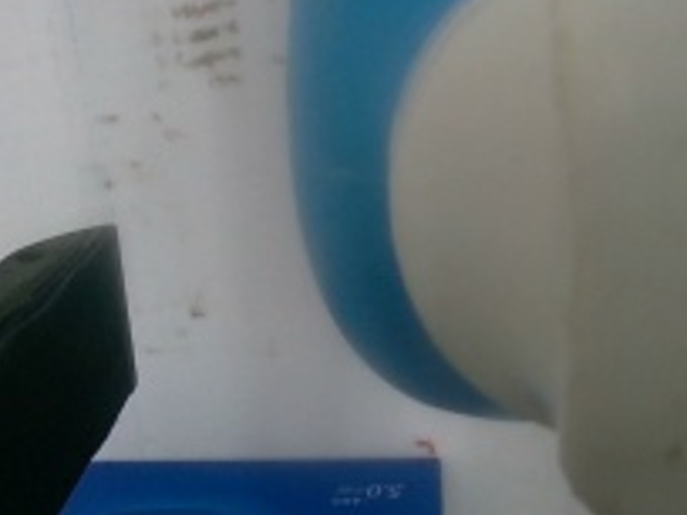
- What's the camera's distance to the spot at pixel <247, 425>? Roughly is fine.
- 39 cm
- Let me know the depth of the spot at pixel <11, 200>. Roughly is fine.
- 37 cm
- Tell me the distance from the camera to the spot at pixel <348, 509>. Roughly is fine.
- 35 cm
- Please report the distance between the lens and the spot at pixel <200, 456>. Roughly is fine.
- 40 cm
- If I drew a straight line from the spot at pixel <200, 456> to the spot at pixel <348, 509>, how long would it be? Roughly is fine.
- 9 cm
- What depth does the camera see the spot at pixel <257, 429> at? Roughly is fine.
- 39 cm
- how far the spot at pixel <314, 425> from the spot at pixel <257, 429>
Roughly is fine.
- 3 cm
